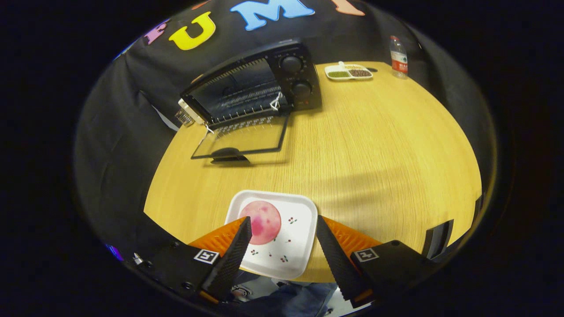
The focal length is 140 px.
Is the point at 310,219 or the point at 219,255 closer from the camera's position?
the point at 219,255

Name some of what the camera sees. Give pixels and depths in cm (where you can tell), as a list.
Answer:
- black toaster oven (264, 84)
- wire rack (247, 115)
- white divided dish (349, 71): 36.3 cm
- plastic water bottle (399, 57)
- wooden table (374, 145): 21.9 cm
- white square plate (290, 246): 17.2 cm

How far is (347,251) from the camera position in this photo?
0.236 ft

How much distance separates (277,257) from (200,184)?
0.889ft

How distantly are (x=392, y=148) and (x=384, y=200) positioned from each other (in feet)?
0.365

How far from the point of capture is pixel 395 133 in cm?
21.4

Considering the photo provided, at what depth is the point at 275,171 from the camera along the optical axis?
26.1 cm

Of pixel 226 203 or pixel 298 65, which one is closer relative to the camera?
pixel 298 65

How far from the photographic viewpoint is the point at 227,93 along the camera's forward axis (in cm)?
40.0

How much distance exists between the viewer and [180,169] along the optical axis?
38.8cm

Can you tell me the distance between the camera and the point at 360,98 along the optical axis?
0.295 meters

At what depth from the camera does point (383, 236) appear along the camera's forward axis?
0.445ft

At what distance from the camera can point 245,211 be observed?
0.734 feet

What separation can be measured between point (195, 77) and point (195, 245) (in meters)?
0.919

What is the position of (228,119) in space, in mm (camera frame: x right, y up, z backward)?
(-152, 126, -339)

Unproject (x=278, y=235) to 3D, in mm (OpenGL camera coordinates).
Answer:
(-11, -130, -188)

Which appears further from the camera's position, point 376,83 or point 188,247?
point 376,83

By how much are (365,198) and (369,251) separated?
13.5 cm
